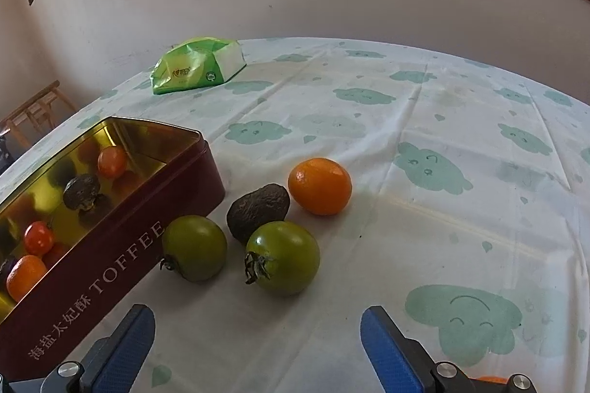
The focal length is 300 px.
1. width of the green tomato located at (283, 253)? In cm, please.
~3.6 cm
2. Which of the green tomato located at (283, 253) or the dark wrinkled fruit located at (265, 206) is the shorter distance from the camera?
The green tomato
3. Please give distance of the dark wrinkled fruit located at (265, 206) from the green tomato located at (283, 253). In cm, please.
~3.8 cm
